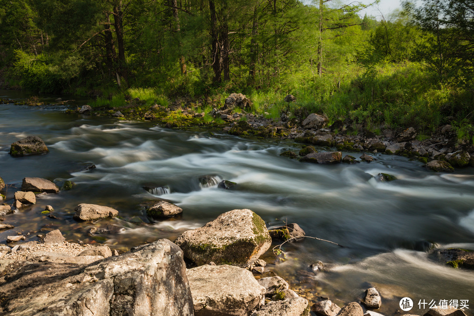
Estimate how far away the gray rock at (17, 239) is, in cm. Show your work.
Opposite edges: (6, 239), (25, 238)
True span ≈ 28.0 cm
Span in pixels = sqrt((25 - 6)^2 + (239 - 238)^2) = 19 px
Focal length ≈ 310 px
Depth = focal length * true span / span in pixels = 310 * 28.0 / 19 = 456.8 cm
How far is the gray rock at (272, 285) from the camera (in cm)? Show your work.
Opposite edges: (265, 294), (288, 284)
True span ≈ 29.3 cm
Span in pixels = sqrt((288 - 265)^2 + (294 - 284)^2) = 25 px
Depth = focal length * true span / span in pixels = 310 * 29.3 / 25 = 363.3 cm
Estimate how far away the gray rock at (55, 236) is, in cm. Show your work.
Opposite edges: (43, 238), (65, 238)
True span ≈ 31.0 cm
Span in pixels = 65 - 43 = 22 px
Depth = focal length * true span / span in pixels = 310 * 31.0 / 22 = 436.8 cm
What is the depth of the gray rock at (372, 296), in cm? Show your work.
Opposite edges: (372, 287), (372, 308)
True span ≈ 24.5 cm
Span in pixels = 308 - 287 = 21 px
Depth = focal length * true span / span in pixels = 310 * 24.5 / 21 = 361.7 cm
